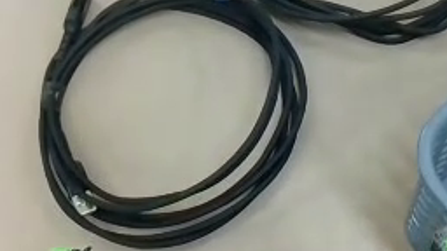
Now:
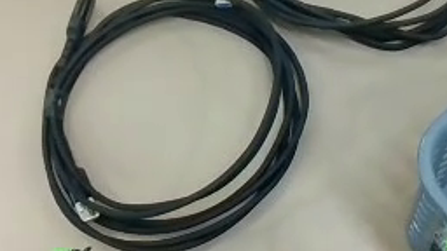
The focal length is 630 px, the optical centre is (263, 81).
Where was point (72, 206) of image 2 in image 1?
[69, 199]
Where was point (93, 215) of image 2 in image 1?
[90, 208]
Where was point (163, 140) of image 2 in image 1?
[160, 133]
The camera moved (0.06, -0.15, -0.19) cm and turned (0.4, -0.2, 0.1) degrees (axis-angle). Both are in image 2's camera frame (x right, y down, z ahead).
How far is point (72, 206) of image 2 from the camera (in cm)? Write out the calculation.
Same point in image 1: (69, 199)
Lens distortion: too large to triangulate
Depth ≈ 36.6 cm
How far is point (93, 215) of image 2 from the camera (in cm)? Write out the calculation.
Same point in image 1: (90, 208)
Lens distortion: too large to triangulate
Depth ≈ 36.0 cm
